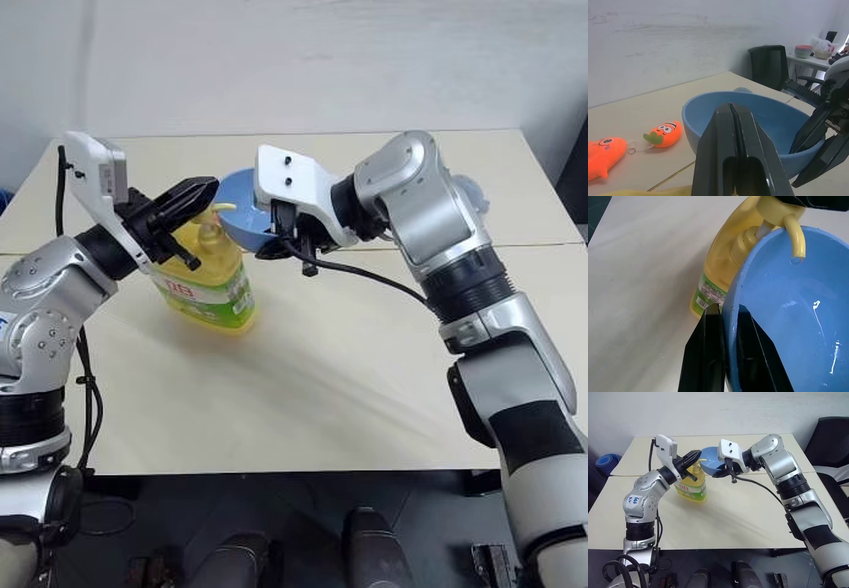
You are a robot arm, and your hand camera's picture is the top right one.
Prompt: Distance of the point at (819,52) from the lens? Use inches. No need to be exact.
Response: 41

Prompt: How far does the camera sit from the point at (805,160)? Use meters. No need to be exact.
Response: 0.12

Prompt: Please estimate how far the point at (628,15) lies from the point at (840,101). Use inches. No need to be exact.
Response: 23

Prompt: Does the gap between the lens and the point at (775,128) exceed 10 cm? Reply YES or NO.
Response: YES

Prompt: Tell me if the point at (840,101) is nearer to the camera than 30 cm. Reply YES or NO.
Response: YES

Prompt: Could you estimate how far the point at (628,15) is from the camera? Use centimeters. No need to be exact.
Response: 50

